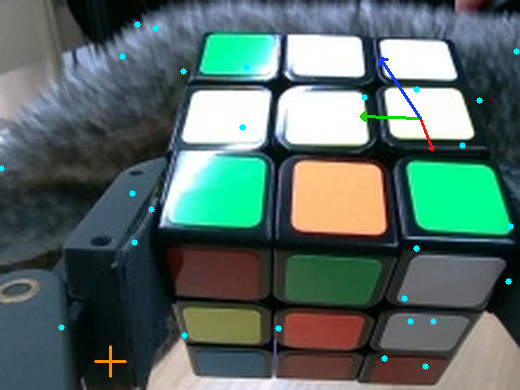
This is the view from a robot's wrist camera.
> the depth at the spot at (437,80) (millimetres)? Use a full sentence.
The image puts the spot at (437,80) at a depth of 98 millimeters.
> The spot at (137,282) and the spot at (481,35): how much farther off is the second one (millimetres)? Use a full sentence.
The spot at (481,35) is farther from the camera than the spot at (137,282) by 57 millimeters.
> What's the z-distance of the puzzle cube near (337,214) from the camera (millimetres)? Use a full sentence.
The distance between the camera and the puzzle cube near (337,214) comes out to 81 millimeters.
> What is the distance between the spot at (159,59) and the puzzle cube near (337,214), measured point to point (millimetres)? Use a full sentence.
Going straight from the spot at (159,59) to the puzzle cube near (337,214) covers 79 millimeters.
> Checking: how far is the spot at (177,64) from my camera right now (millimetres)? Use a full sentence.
From where the picture was taken, the spot at (177,64) is about 134 millimeters away.
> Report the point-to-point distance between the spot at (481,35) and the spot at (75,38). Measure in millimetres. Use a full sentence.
The estimated distance from the spot at (75,38) to the spot at (481,35) is 1971 millimeters.
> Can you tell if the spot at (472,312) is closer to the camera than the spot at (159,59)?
yes
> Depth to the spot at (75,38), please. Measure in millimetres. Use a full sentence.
In this image, the depth of the spot at (75,38) is roughly 1877 millimeters.
